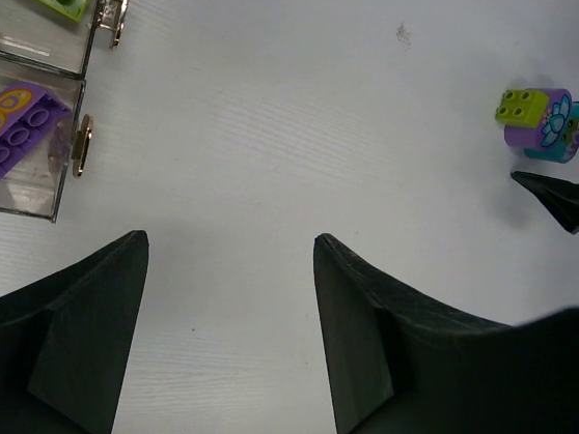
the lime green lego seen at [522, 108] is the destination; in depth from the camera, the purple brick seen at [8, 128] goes farther
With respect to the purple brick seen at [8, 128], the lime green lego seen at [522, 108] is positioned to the right in the frame.
